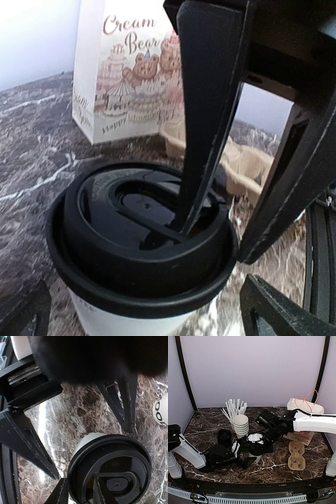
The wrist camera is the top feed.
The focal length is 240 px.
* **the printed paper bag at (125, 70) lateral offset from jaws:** Left by 2.5 cm
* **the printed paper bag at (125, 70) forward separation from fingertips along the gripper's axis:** 28.6 cm
